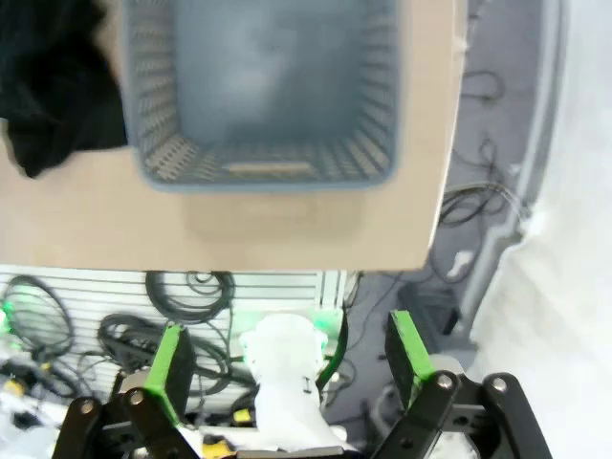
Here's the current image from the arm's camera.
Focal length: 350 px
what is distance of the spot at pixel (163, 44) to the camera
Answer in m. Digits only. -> 0.285
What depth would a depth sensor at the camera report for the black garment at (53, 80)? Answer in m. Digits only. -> 0.266
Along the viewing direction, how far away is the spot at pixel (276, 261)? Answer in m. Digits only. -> 0.472
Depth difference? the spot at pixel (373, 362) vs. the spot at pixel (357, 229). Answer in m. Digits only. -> 1.478
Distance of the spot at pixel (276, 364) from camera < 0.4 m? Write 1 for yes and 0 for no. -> 0
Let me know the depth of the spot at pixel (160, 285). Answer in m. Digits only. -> 0.648
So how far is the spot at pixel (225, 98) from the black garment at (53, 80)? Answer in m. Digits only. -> 0.197
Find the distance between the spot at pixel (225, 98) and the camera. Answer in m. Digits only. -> 0.357
